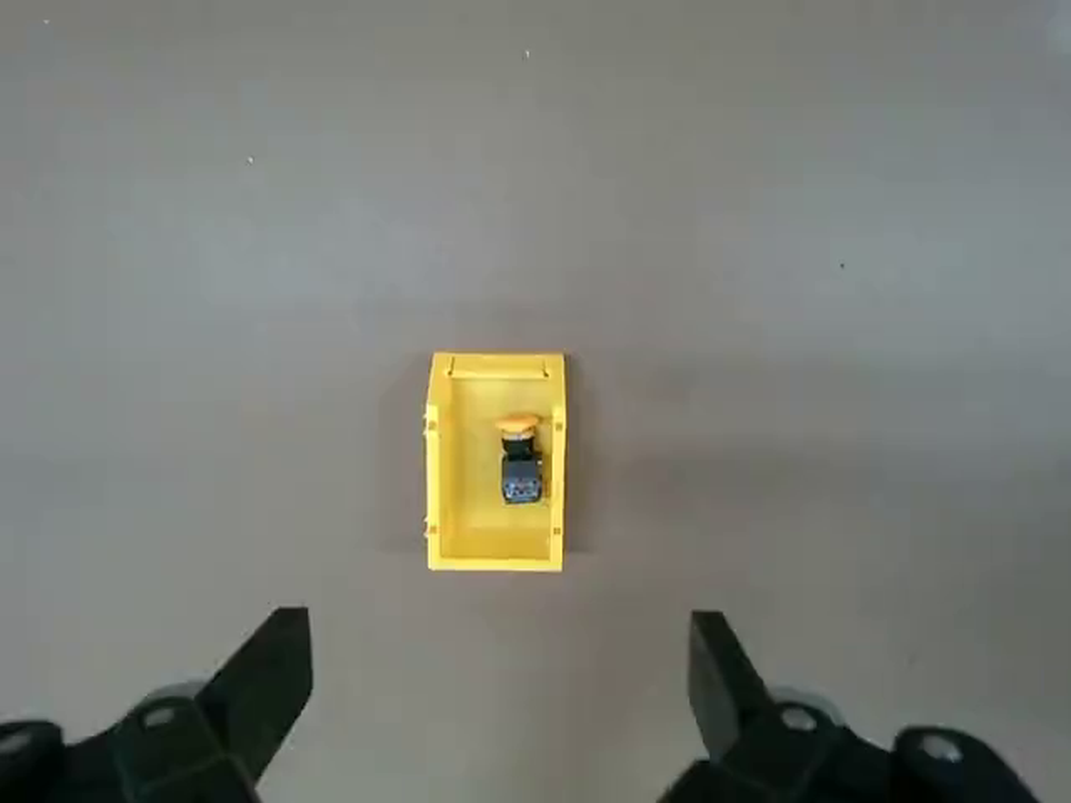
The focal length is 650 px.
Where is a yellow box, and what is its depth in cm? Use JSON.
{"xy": [477, 534], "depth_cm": 60.5}
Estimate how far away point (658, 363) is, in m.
0.594
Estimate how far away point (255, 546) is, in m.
0.621
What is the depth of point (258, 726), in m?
0.116
